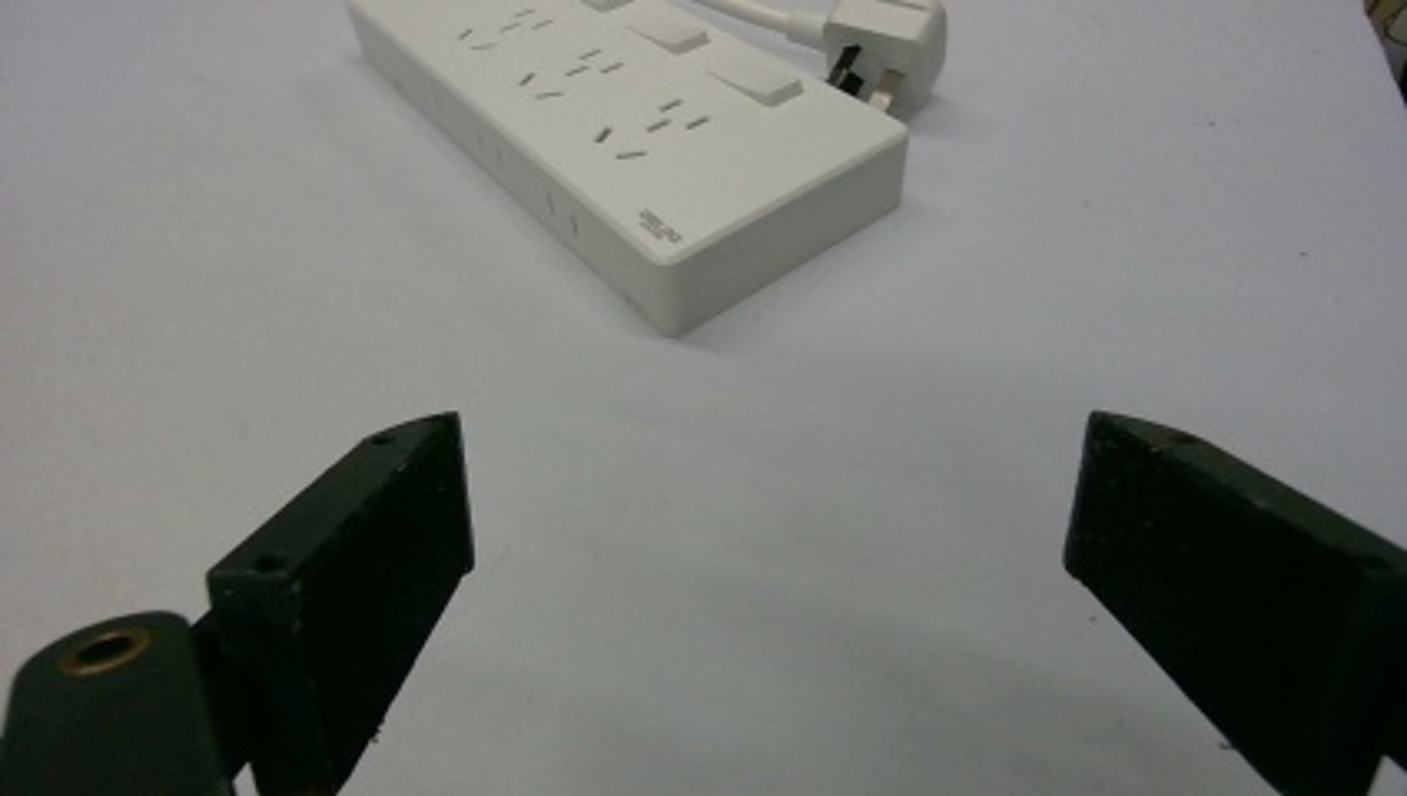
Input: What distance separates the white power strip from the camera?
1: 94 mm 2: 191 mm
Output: 2: 191 mm
